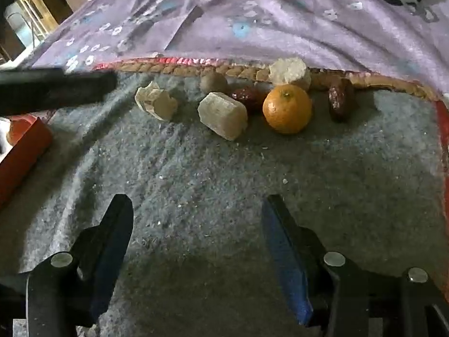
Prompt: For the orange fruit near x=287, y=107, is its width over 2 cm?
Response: yep

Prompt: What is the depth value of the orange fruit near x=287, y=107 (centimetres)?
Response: roughly 18.1 cm

